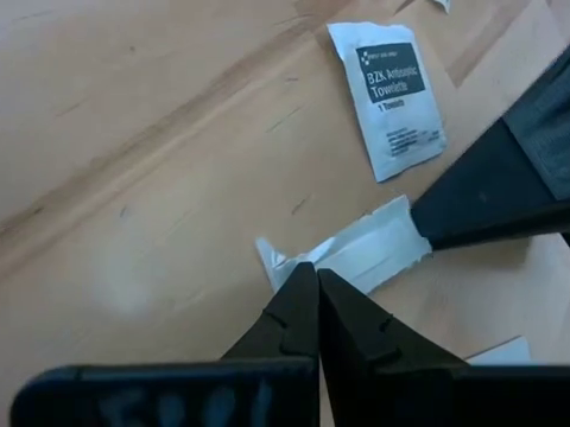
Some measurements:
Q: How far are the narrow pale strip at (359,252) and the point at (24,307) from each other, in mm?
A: 88mm
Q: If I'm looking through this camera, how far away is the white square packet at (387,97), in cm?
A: 14.2cm
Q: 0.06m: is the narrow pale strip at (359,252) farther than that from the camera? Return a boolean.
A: True
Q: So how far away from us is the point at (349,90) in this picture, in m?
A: 0.133m
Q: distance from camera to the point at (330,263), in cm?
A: 11.5cm
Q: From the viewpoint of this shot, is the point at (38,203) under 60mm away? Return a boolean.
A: False
